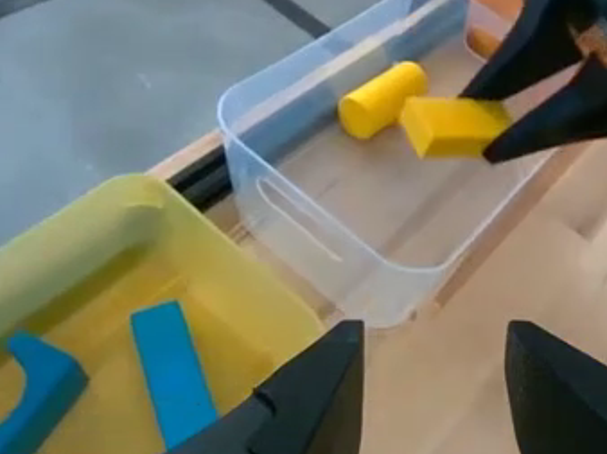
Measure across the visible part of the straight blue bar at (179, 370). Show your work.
True size ≈ 2.4 cm
Edge pixels: (146, 381), (199, 365)
Size in the image = sqrt((199 - 146)^2 + (381 - 365)^2) = 55 px
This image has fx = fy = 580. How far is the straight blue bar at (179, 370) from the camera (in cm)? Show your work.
Depth = focal length * true size / size in the image = 580 * 2.4 / 55 = 25.3 cm
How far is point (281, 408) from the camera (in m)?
0.070
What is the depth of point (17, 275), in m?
0.254
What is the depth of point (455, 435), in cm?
30.1
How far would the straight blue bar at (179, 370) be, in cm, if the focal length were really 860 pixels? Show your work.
Depth = focal length * true size / size in the image = 860 * 2.4 / 55 = 37.5 cm
